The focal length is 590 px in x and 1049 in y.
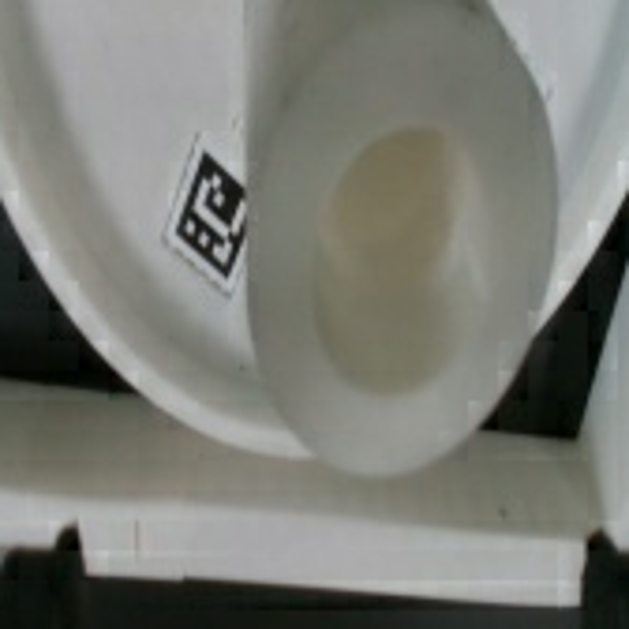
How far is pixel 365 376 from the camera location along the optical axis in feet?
0.32

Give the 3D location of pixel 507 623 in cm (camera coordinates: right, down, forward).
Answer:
(9.1, 8.2, 28.9)

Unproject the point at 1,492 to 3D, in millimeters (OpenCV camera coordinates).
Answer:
(-111, 36, 209)

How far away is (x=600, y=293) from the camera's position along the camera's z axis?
0.23 m

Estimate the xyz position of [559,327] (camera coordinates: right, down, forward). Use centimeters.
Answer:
(9.6, 0.3, 23.7)

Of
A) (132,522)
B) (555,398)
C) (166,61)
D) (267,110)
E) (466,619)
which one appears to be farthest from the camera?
(466,619)

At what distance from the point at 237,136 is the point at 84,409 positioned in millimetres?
87

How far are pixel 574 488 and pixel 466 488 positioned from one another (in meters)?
0.05

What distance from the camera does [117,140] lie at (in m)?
0.19

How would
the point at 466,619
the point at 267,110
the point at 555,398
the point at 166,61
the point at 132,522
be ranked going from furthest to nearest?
1. the point at 466,619
2. the point at 555,398
3. the point at 132,522
4. the point at 166,61
5. the point at 267,110

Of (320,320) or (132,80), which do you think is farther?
(132,80)

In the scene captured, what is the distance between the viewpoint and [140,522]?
0.22 m

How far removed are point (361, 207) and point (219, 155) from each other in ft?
0.35

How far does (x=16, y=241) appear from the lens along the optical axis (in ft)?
0.68

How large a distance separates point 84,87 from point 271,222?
0.413 feet

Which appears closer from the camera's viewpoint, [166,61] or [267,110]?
[267,110]

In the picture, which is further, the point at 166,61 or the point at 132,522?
the point at 132,522

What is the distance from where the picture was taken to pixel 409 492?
0.738ft

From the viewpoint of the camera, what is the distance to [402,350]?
0.327 ft

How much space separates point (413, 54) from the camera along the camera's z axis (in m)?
0.08

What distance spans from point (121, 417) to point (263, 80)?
0.514 ft

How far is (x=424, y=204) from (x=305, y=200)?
27 millimetres

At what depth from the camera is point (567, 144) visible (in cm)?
20.7
